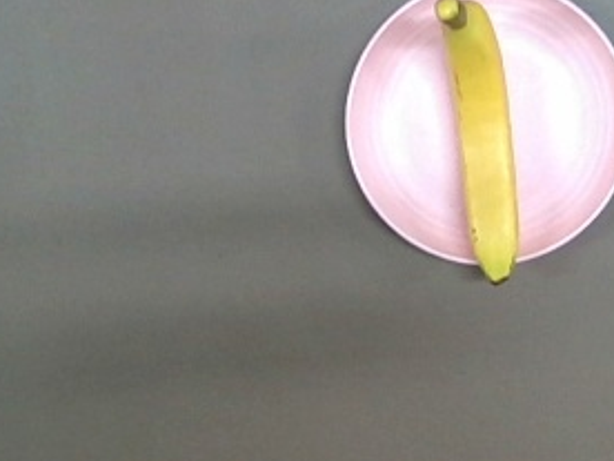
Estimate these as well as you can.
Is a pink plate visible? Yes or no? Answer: Yes.
